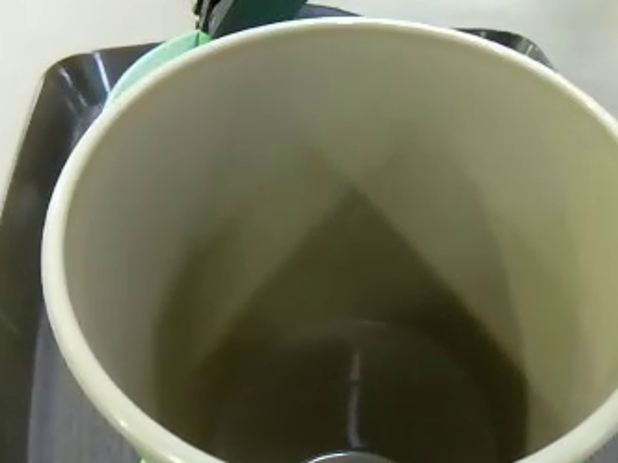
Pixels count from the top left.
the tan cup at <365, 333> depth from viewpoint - 171 mm
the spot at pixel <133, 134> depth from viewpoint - 105 mm
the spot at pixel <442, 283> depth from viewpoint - 151 mm
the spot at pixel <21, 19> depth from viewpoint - 459 mm
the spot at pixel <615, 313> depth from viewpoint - 97 mm
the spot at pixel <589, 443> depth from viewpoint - 65 mm
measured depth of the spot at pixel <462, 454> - 168 mm
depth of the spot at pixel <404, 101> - 126 mm
